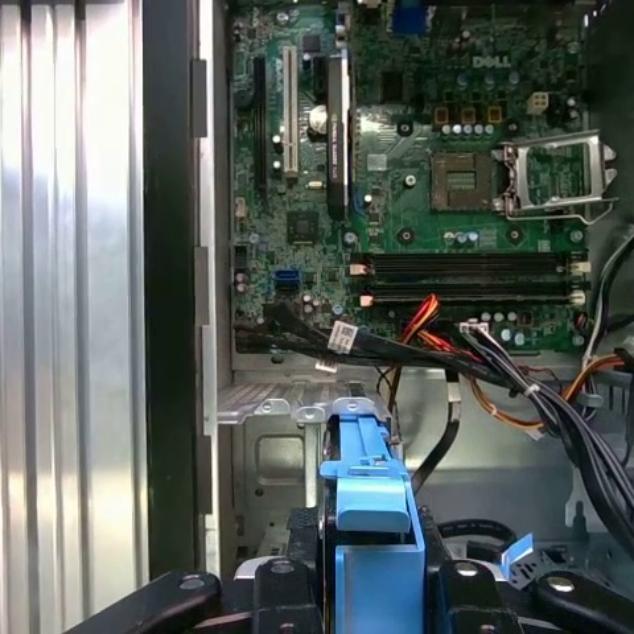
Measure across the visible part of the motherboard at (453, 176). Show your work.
Actual size ≈ 24.2 cm
Opposite edges: (234, 173), (588, 179)
Size in pixels = √((588 - 234)² + (179 - 173)²) = 354 px
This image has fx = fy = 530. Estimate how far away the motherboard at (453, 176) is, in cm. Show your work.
Depth = focal length × actual size / size in pixels = 530 × 24.2 / 354 = 36.2 cm
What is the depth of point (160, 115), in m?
0.205
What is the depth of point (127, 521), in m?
0.380
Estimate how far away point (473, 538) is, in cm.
26.6
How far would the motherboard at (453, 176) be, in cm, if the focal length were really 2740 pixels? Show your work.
Depth = focal length × actual size / size in pixels = 2740 × 24.2 / 354 = 187.3 cm
